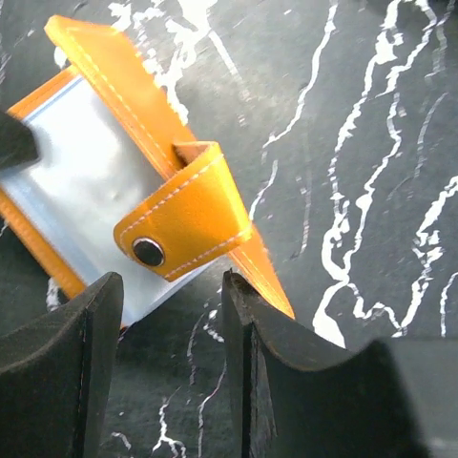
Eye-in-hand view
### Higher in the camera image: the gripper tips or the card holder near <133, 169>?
the card holder near <133, 169>

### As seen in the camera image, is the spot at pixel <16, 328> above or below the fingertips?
below

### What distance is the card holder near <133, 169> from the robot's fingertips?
0.052 meters

